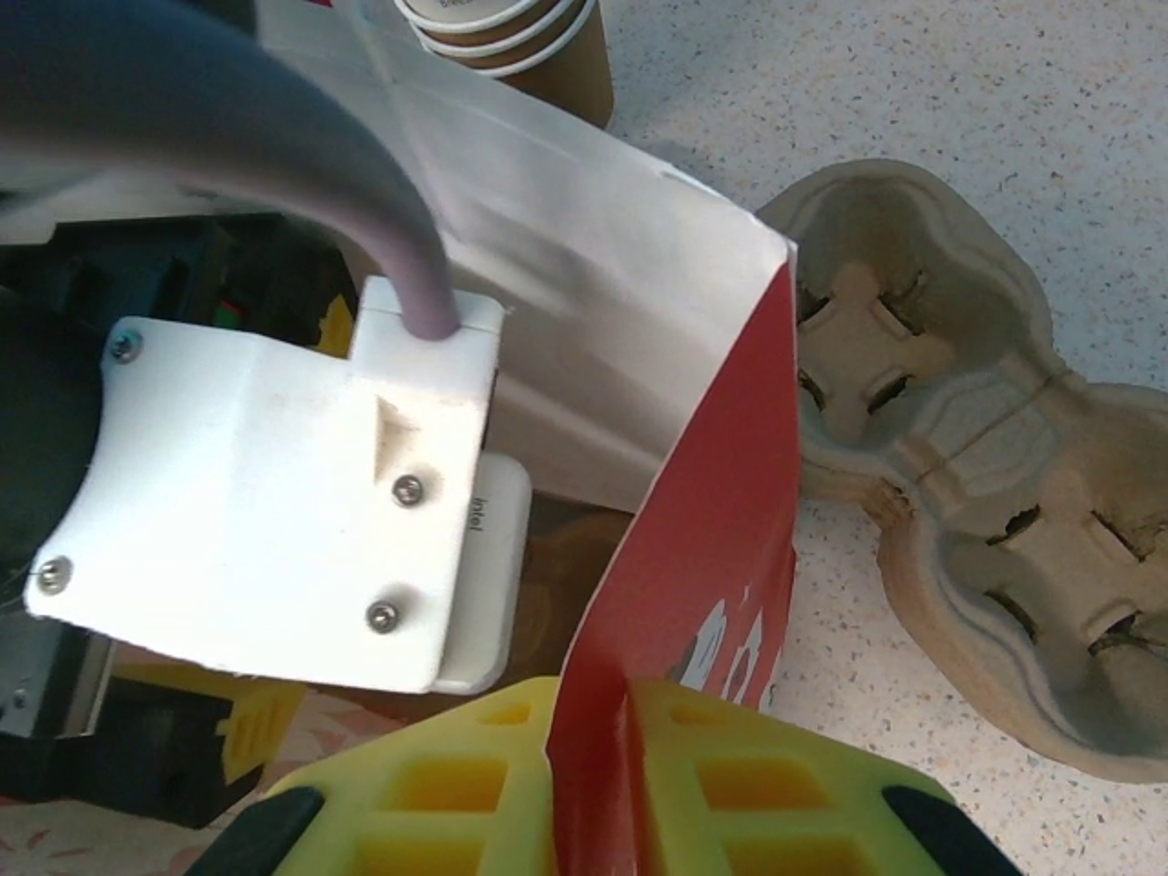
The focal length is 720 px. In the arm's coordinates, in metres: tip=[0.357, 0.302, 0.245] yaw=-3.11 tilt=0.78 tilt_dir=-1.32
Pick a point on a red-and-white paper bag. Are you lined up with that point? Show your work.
Red-and-white paper bag: pixel (712, 548)
Going straight down, the gripper lands at: (597, 710)
Error right in the picture ≈ 0.015 m
Error up in the picture ≈ 0.023 m
Picture right, in the arm's axes = (cos(yaw), sin(yaw)) = (cos(-3.11), sin(-3.11)) = (-1.000, -0.032)
Picture up, in the arm's axes = (-sin(yaw), cos(yaw)) = (0.032, -1.000)
Move = error right × picture right + error up × picture up = 0.015 × (-1.000, -0.032) + 0.023 × (0.032, -1.000) = (-0.014, -0.023) m
Goal = tip + move = (0.357, 0.302) + (-0.014, -0.023) = (0.343, 0.279) m
Length of the move = √((-0.014)² + (-0.023)²) = 0.027 m
Lined up (within 0.02 m)? 0.027 ≥ 0.02, so no
